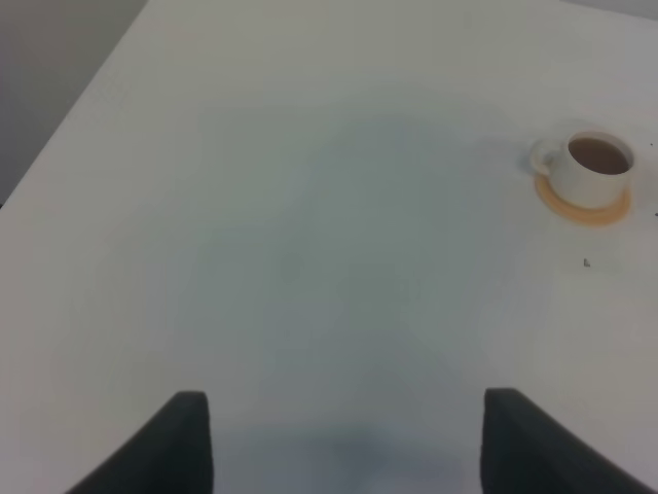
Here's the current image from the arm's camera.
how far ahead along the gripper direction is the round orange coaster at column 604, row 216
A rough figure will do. Approximately 35 cm.
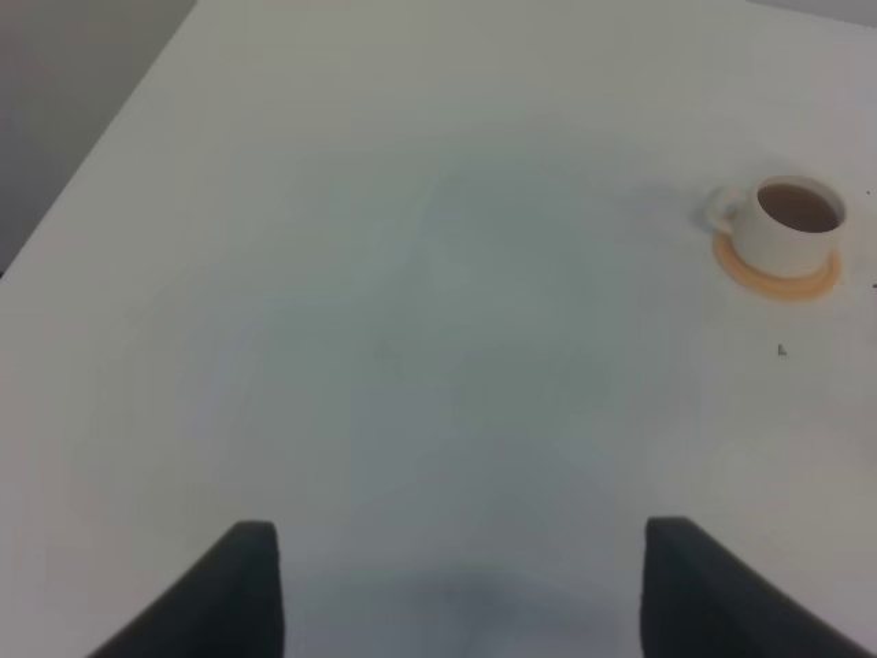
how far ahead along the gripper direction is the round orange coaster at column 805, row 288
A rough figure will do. Approximately 35 cm.
